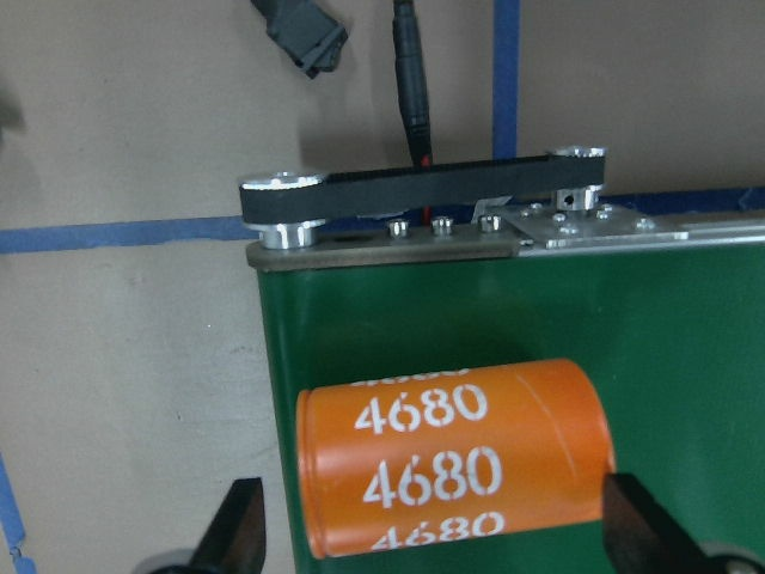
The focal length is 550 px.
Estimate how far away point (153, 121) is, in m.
0.22
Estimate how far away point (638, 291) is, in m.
0.17
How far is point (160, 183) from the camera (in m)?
0.22
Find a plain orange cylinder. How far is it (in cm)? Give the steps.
Pixel: (469, 453)
Edge pixels: (299, 476), (608, 434)
Span in the image = sqrt((608 - 299)**2 + (476 - 434)**2) = 312 px
Real span ~ 8.1 cm
Depth = focal length * real span / span in the image = 550 * 8.1 / 312 = 14.3 cm
